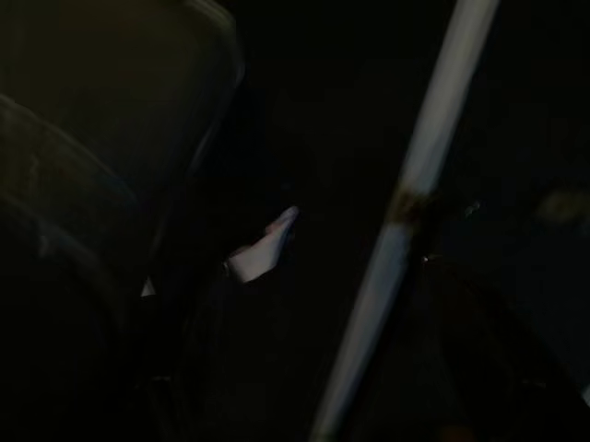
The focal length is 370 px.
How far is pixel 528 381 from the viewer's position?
0.212 feet

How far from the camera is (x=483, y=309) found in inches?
3.15

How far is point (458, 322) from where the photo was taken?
88mm

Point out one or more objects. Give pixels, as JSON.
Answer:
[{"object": "pale slanting pole", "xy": [436, 138]}]

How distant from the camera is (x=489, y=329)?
7.6 cm

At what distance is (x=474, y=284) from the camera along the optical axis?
0.088 m

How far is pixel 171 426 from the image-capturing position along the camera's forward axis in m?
0.065

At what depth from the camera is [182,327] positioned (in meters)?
0.077
